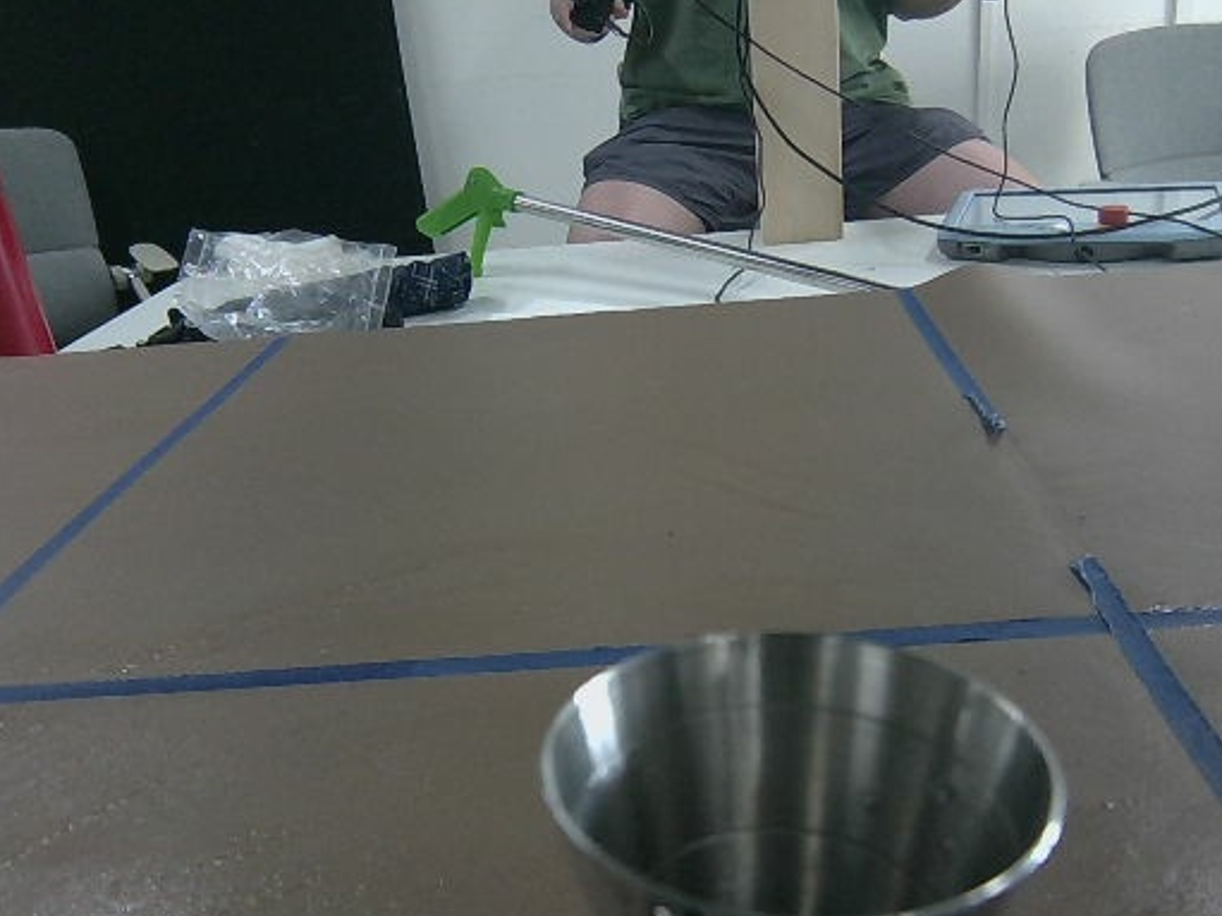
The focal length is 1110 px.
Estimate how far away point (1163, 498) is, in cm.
42.3
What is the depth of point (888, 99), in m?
1.67
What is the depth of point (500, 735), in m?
0.33
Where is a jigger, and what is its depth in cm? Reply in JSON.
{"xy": [797, 814], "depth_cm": 21.1}
